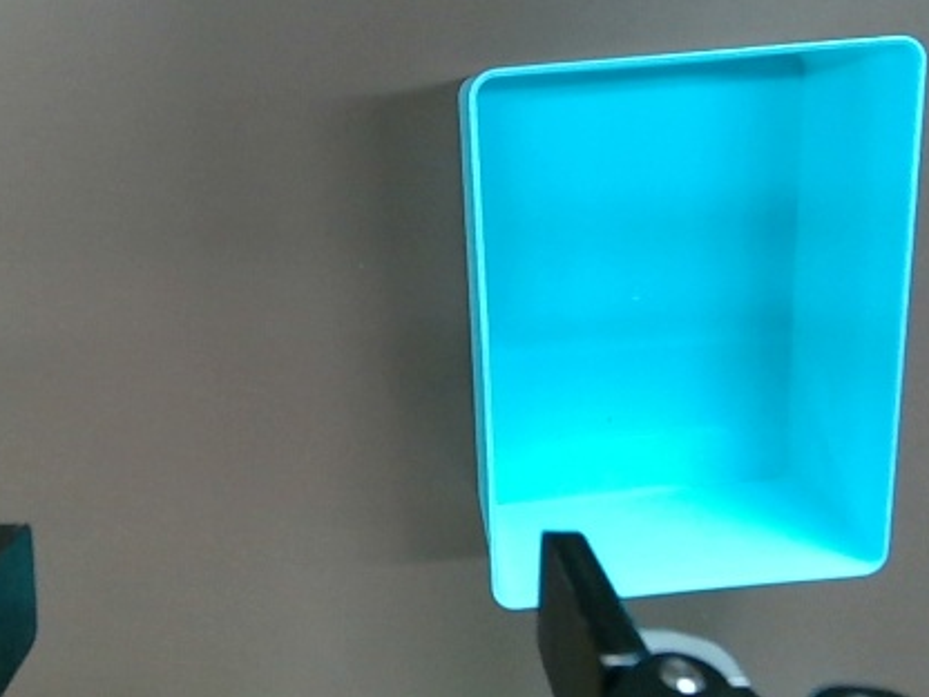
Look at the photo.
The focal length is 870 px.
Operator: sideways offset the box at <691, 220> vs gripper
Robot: My estimate is 8.8 inches to the right.
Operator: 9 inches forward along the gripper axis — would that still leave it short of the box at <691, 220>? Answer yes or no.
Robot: Yes
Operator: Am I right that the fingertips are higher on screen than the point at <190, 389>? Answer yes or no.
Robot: No.
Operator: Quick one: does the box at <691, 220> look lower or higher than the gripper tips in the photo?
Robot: The box at <691, 220> is higher in the photo.
